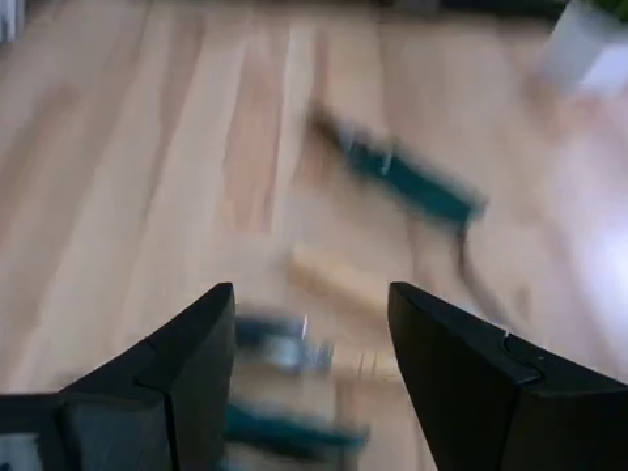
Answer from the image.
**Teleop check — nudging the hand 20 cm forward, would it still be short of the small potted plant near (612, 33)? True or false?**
true

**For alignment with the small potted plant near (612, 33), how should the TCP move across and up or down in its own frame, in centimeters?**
right 27.6 cm / up 8.9 cm

